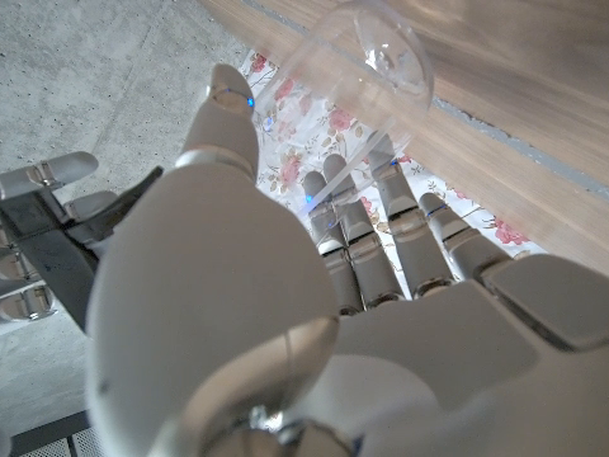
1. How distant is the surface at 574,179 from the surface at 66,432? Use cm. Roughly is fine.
About 181 centimeters
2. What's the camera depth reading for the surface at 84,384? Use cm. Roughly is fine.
About 125 centimeters
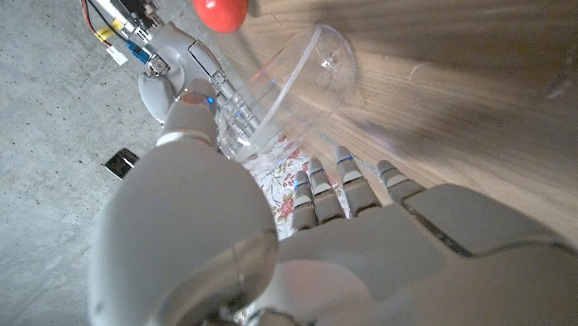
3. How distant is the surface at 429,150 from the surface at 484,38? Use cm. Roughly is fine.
About 9 centimeters
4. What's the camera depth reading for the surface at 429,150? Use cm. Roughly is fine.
About 16 centimeters
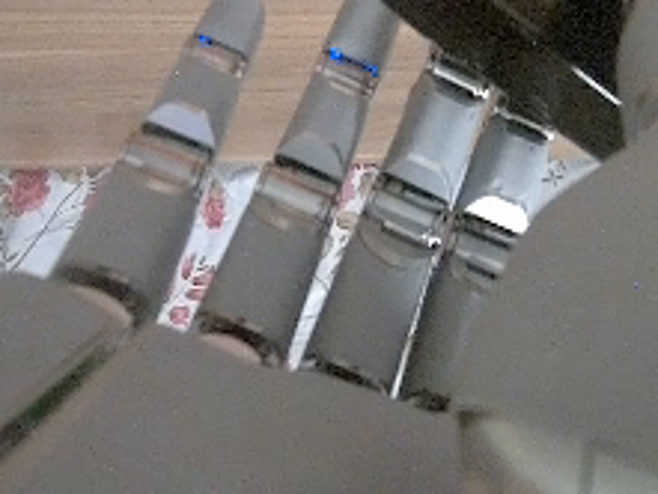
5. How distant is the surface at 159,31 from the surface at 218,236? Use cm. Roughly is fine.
About 22 centimeters
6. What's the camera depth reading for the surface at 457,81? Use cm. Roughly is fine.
About 14 centimeters
